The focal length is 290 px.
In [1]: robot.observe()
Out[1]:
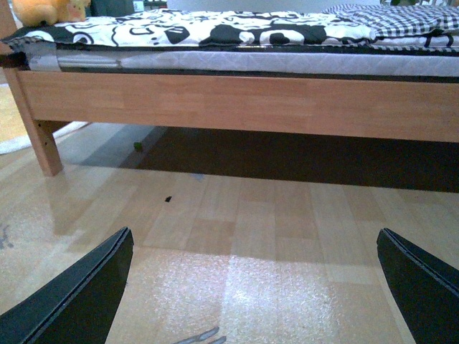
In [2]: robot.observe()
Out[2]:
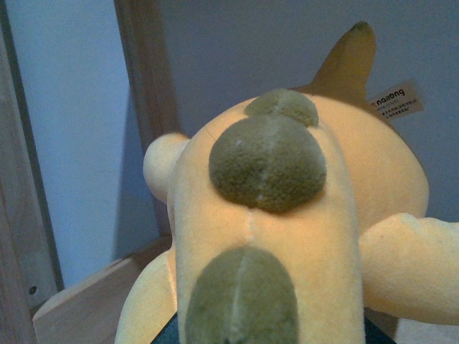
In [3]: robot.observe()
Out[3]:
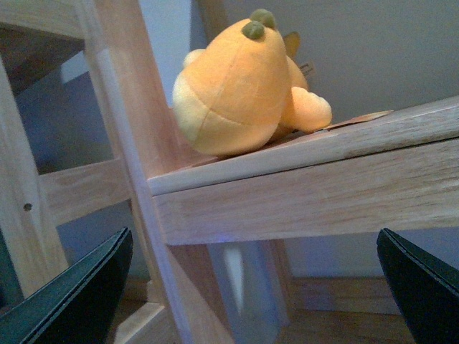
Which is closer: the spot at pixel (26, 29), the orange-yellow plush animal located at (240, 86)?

orange-yellow plush animal located at (240, 86)

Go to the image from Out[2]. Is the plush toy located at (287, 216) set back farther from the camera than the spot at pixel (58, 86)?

no

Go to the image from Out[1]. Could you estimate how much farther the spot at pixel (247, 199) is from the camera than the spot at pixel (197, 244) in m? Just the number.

0.179

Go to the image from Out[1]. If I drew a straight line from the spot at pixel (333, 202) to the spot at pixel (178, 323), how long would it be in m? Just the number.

0.657

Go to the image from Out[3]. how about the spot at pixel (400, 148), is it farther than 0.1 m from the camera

yes

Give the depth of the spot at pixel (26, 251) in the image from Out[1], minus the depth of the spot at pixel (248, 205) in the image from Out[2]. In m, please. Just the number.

0.743

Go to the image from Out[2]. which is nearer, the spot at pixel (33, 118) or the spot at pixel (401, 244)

spot at pixel (401, 244)

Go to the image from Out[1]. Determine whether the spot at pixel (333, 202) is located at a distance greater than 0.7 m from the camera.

yes

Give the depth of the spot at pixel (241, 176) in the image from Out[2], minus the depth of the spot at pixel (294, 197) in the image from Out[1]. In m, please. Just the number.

-0.963

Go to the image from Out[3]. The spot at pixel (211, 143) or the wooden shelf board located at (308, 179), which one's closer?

wooden shelf board located at (308, 179)

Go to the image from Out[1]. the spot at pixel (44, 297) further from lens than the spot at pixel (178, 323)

no

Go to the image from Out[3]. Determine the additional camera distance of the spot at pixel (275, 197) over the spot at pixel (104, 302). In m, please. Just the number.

0.137

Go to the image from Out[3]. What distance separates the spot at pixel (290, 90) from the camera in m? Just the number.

0.294

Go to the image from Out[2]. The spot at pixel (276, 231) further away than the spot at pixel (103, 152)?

no

